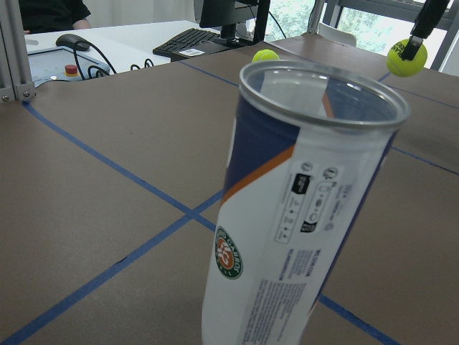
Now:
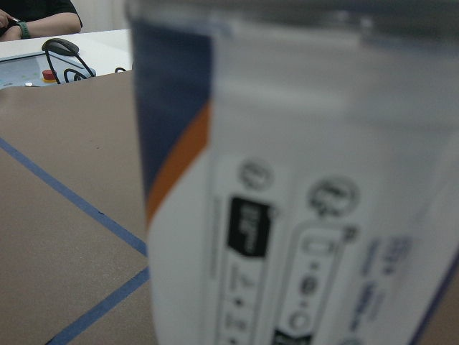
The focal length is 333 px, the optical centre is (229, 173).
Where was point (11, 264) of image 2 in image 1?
[85, 212]
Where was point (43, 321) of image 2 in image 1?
[116, 247]
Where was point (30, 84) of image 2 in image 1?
[55, 77]
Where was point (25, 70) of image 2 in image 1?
[47, 64]
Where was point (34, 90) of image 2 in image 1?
[69, 84]
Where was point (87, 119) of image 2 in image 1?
[118, 109]
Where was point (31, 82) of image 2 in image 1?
[55, 75]
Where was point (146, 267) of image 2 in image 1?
[181, 217]
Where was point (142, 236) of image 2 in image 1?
[175, 196]
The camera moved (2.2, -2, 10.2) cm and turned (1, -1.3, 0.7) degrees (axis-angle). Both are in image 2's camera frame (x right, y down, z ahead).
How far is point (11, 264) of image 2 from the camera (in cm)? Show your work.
Match in image 1: (85, 212)
Lens distortion: small
Corrected for the turn = (85, 212) rotated by (-1, 1.3, -0.7) degrees = (94, 219)
Disparity in x = 94 - 11 = 83 px
Pixels from centre = 94 - 229 = -135 px
Depth = (focal length * move right - pixels from centre * move ahead) / disparity = (333 * 2.2 - (-135) * 10.2) / 83 = (732.6 - (-1377)) / 83 = 2109.6 / 83 = 25.4 cm
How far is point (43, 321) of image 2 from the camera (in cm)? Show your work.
Match in image 1: (116, 247)
Lens distortion: small
Corrected for the turn = (116, 247) rotated by (-1, 1.3, -0.7) degrees = (125, 254)
Disparity in x = 125 - 43 = 82 px
Pixels from centre = 125 - 229 = -104 px
Depth = (focal length * move right - pixels from centre * move ahead) / disparity = (333 * 2.2 - (-104) * 10.2) / 82 = (732.6 - (-1060.8)) / 82 = 1793.4 / 82 = 21.9 cm
